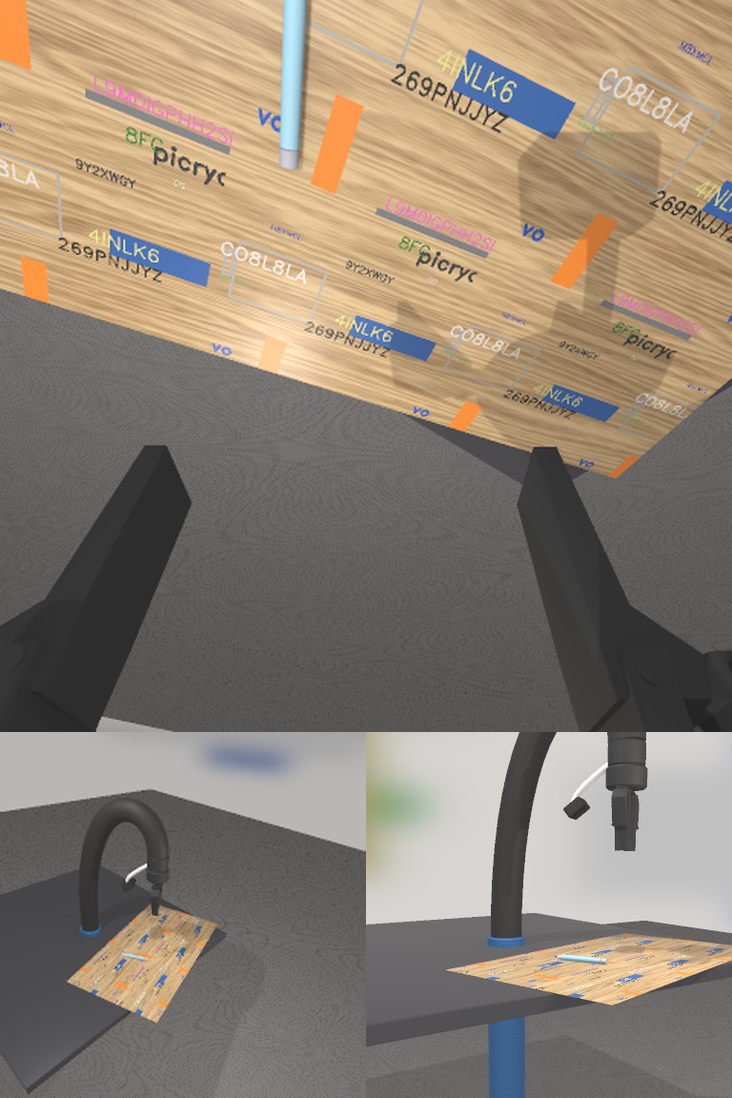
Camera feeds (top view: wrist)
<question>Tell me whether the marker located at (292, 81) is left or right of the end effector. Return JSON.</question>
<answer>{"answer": "left"}</answer>
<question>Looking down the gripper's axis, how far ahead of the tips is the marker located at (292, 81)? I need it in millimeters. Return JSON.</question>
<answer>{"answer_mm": 211}</answer>
